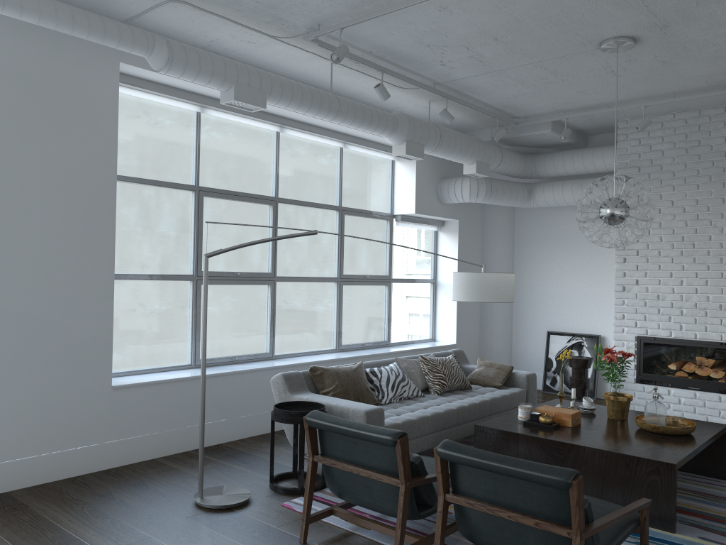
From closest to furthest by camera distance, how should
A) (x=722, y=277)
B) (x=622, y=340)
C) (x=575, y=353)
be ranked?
(x=722, y=277)
(x=622, y=340)
(x=575, y=353)

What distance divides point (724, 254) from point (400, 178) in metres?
3.49

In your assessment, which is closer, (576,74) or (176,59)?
(176,59)

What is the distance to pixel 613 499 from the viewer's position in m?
3.77

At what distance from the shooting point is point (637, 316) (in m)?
6.81

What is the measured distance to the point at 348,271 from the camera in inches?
1061

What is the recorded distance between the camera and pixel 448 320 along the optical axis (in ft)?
26.4

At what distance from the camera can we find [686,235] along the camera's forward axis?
21.4 ft

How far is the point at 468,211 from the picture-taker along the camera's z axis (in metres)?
8.15

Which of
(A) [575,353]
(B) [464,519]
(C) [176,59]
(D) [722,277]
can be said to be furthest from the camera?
(A) [575,353]

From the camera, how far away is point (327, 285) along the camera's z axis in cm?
2580

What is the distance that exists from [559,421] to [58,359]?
3.48 metres

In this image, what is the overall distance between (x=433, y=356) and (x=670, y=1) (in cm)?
343

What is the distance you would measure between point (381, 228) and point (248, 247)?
7365mm

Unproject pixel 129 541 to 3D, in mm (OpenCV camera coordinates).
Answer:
(-1233, 1416, 3318)

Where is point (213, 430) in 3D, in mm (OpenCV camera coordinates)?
(-1236, 1300, 5182)

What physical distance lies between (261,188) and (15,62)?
64.6 ft

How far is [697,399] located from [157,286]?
16.2m

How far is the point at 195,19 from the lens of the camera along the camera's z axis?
4.48 meters

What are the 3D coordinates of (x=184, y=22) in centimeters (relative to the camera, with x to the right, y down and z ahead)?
(-129, -180, 454)

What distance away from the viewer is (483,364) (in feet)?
20.2

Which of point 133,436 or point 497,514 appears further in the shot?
point 133,436

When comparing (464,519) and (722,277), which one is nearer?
(464,519)
